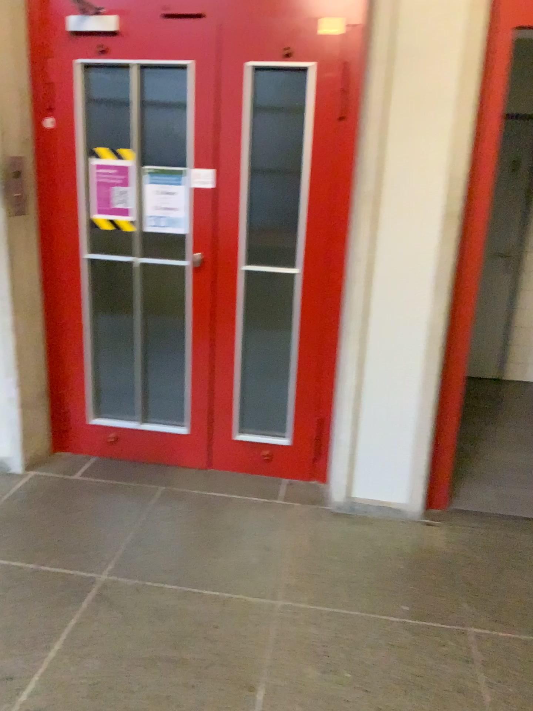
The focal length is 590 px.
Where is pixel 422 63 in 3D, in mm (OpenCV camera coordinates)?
(598, -1084, 2262)

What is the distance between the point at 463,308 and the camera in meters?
2.49

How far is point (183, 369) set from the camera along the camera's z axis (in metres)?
2.97

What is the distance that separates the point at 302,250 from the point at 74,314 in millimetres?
1211

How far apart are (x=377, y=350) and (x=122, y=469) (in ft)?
4.80

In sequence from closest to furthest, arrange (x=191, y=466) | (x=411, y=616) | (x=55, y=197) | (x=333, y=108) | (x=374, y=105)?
(x=411, y=616)
(x=374, y=105)
(x=333, y=108)
(x=55, y=197)
(x=191, y=466)

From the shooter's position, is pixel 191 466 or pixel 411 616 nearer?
pixel 411 616

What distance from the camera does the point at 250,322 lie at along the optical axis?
9.40 feet

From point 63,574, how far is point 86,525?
337mm

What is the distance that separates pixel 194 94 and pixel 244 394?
4.64ft

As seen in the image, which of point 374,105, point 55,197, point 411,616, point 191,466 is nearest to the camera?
point 411,616

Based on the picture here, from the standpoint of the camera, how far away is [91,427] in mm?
3146

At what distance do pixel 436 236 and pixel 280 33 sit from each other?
1.09m

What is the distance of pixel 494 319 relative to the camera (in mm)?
4816

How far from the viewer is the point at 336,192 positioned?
2615 millimetres

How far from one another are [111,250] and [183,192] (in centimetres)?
47

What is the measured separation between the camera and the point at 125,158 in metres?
2.79

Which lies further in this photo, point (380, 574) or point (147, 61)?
point (147, 61)

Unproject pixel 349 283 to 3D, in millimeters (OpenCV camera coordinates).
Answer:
(357, -272, 2504)

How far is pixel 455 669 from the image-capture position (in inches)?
73.9

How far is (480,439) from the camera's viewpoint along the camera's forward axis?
12.0 feet

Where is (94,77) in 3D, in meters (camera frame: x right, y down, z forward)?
(-0.77, -1.22, 2.68)

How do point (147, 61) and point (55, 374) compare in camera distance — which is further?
point (55, 374)
